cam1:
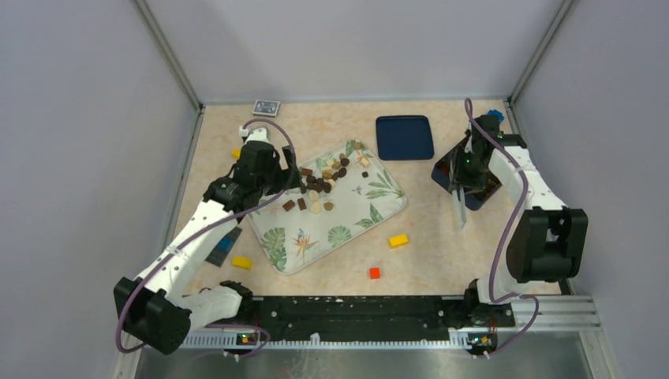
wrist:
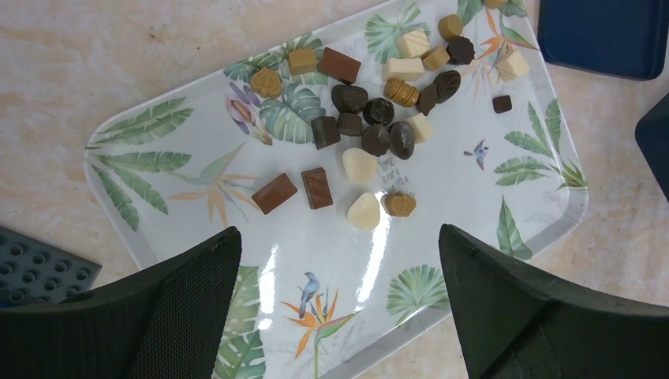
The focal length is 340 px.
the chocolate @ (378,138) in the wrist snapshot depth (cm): 31.0
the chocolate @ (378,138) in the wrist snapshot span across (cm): 2.6
